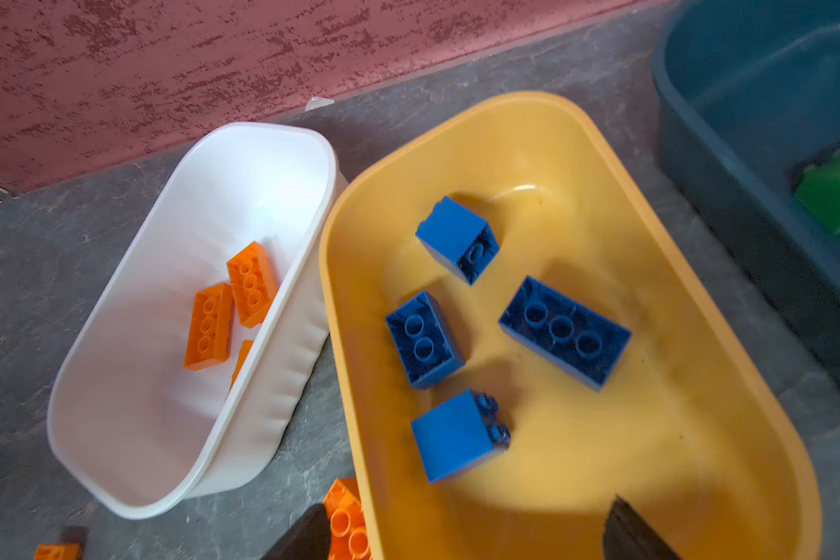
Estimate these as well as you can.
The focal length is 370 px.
Prompt: Which direction in the camera image, left or right, would you advise sending the gripper so it ends up nearer the blue lego at (547, 321)?
Response: Right.

Prompt: Suppose a robot drags the blue lego at (547, 321) a little to the left. Relative to the image, is that away from the centre or toward the centre?
Response: Toward the centre.

Prompt: Trimming the image upward from its lower edge, which of the blue brick at (455, 235) or the blue lego at (547, 321) is the first to be trimmed off?
Response: The blue lego.

Prompt: If the robot shifts sideways to the camera's right, does it go toward or away from the yellow container at (684, 439)?
Response: Toward.

